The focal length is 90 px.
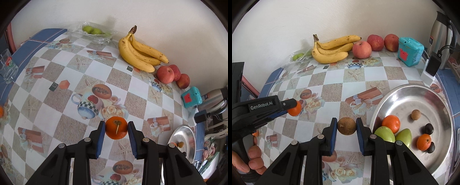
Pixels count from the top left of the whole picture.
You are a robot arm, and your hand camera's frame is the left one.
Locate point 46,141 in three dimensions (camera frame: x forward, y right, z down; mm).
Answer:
(136, -156, 93)

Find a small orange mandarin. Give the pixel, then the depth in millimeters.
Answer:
(115, 128), 117 millimeters

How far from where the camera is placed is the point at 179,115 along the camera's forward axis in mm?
279

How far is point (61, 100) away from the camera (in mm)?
185

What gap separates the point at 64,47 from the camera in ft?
0.797

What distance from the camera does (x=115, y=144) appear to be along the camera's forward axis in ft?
0.602

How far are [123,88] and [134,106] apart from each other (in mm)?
56

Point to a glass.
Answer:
[7,66]

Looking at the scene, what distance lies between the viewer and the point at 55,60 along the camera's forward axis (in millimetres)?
212

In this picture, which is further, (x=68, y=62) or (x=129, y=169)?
(x=68, y=62)

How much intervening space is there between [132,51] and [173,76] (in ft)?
0.597

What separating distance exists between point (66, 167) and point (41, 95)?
20.5 centimetres

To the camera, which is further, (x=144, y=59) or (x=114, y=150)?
(x=144, y=59)

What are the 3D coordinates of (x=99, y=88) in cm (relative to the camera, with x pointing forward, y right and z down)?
(22.6, -4.1, -3.3)

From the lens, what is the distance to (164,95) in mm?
290

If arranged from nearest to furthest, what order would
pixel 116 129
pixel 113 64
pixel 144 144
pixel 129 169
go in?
pixel 144 144
pixel 116 129
pixel 129 169
pixel 113 64

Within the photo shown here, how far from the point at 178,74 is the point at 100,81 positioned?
33.4cm

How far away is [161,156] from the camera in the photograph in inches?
2.43

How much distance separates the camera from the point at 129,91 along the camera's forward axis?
24.6 centimetres
